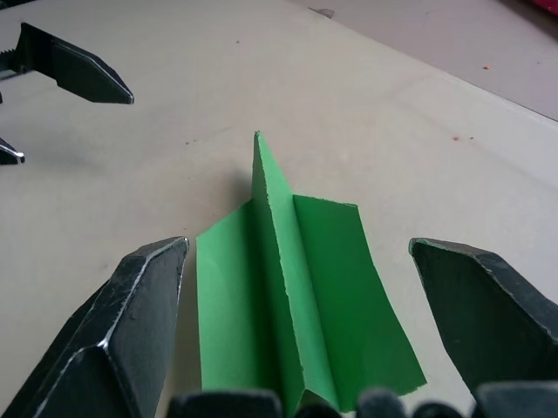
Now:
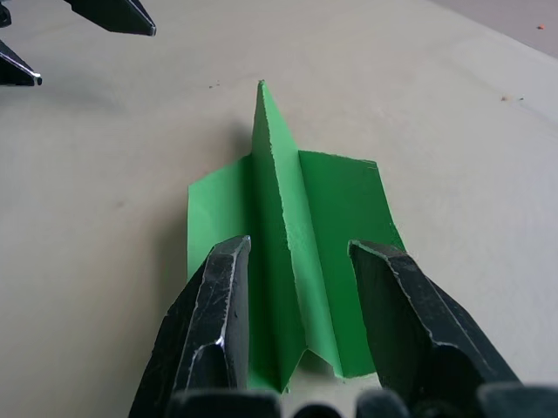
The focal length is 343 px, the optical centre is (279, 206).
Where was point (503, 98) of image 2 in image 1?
[455, 138]
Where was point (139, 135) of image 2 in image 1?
[123, 196]
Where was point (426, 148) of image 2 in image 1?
[388, 191]
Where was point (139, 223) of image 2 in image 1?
hidden
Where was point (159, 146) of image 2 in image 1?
[141, 206]
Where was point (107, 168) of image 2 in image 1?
[94, 230]
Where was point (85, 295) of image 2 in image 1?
hidden
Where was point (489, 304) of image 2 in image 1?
hidden
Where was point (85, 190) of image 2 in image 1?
[73, 254]
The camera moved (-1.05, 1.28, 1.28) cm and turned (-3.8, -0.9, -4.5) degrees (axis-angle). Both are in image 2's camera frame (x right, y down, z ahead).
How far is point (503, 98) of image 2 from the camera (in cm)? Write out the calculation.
Match in image 1: (455, 138)
Lens distortion: small
Corrected for the turn = (455, 138) rotated by (3.8, 0.9, 4.5) degrees = (470, 128)
Disparity in x = 470 - 503 = -33 px
Pixels from centre = 470 - 279 = 191 px
Depth = (focal length * move right - pixels from centre * move ahead) / disparity = (343 * (-1.05) - 191 * 1.28) / (-33) = (-360.15 - 244.48) / (-33) = -604.63 / (-33) = 18.3 cm
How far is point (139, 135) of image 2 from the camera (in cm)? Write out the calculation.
Match in image 1: (123, 196)
Lens distortion: small
Corrected for the turn = (123, 196) rotated by (3.8, 0.9, 4.5) degrees = (131, 161)
Disparity in y = 161 - 135 = 26 px
Pixels from centre = 161 - 206 = -45 px
Depth = (focal length * move down - pixels from centre * move ahead) / disparity = (343 * 1.28 - (-45) * 1.28) / 26 = (439.04 - (-57.6)) / 26 = 496.64 / 26 = 19.1 cm
